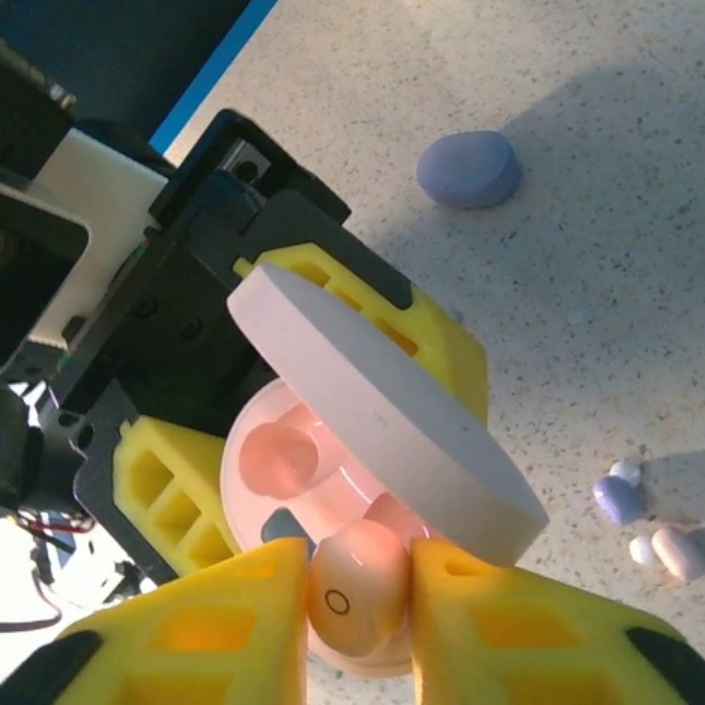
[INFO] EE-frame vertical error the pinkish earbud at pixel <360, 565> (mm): up by 9
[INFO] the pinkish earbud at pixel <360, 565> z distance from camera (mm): 82
